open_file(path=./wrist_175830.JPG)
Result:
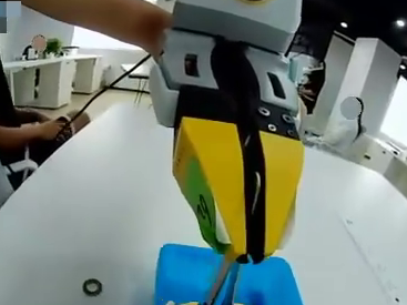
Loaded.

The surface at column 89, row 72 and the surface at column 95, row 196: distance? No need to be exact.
4069 millimetres
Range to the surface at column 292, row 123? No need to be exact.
107 millimetres
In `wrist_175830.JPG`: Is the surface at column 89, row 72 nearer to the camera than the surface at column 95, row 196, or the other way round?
the surface at column 95, row 196
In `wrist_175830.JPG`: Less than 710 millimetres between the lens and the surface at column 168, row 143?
yes
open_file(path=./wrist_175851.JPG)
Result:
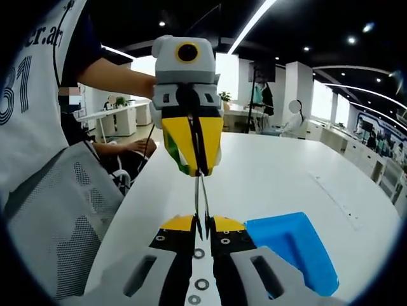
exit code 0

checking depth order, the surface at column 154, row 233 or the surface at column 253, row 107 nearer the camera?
the surface at column 154, row 233
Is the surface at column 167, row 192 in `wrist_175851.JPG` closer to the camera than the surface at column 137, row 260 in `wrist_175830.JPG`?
no
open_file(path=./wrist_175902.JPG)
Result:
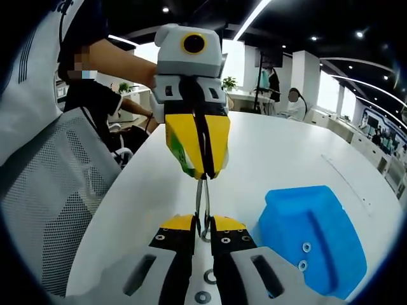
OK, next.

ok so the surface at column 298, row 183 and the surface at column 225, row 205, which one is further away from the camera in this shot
the surface at column 298, row 183
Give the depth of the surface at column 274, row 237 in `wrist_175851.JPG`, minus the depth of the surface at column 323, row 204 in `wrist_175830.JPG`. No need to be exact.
-260 millimetres
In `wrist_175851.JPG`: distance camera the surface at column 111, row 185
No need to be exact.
246 millimetres
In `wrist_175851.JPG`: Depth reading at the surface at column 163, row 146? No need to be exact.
557 millimetres
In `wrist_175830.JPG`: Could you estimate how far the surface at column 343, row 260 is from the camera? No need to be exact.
289 millimetres
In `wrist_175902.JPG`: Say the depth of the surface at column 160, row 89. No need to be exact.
118 millimetres
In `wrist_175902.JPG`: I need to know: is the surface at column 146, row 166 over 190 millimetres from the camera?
yes
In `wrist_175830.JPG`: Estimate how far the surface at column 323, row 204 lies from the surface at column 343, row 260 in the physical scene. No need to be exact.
173 millimetres
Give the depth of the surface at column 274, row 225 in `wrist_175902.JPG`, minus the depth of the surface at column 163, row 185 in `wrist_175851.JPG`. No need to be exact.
-213 millimetres
